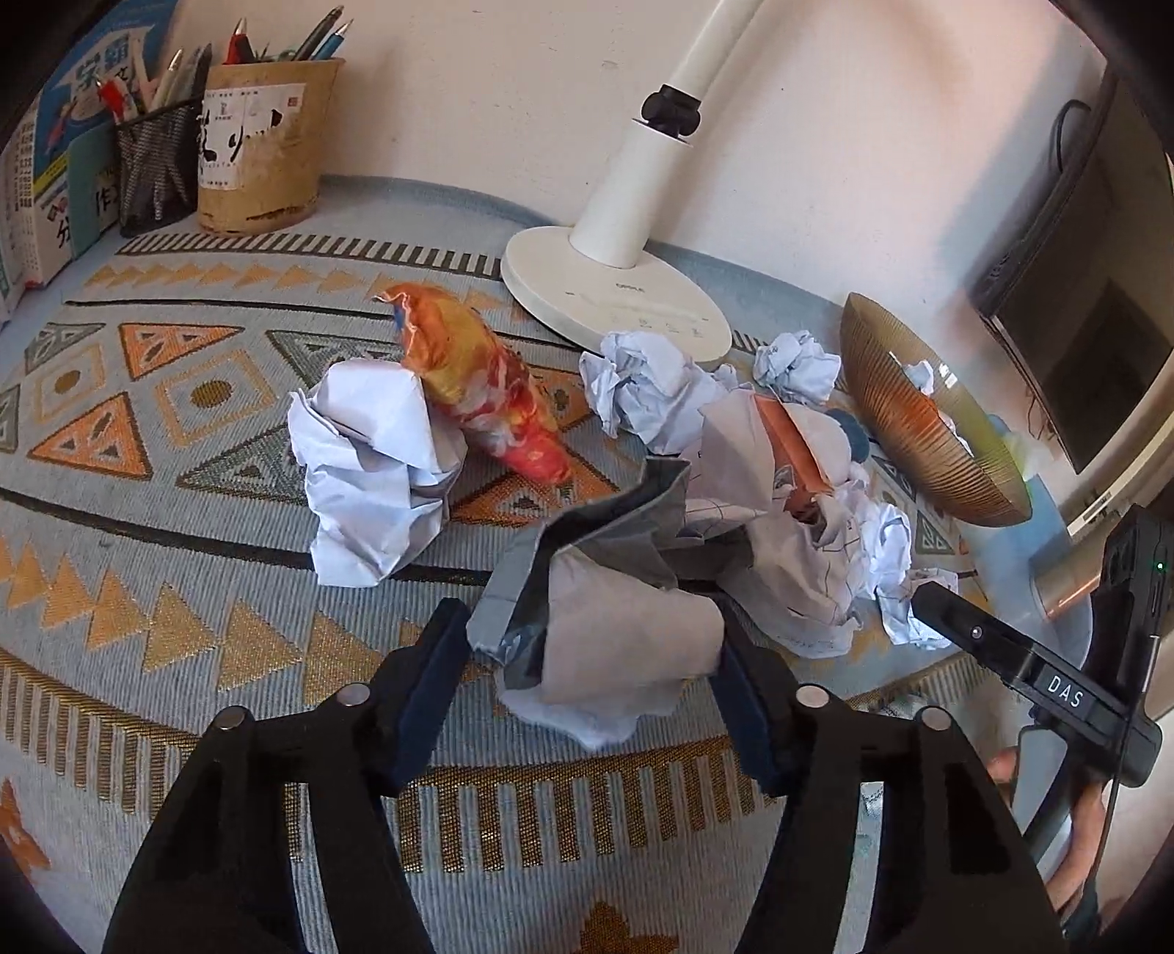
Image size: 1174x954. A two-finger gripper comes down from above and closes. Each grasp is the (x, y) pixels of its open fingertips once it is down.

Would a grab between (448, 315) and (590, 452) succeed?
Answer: No

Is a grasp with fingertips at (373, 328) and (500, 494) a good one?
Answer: Yes

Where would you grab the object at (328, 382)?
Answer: [[349, 324], [508, 514]]

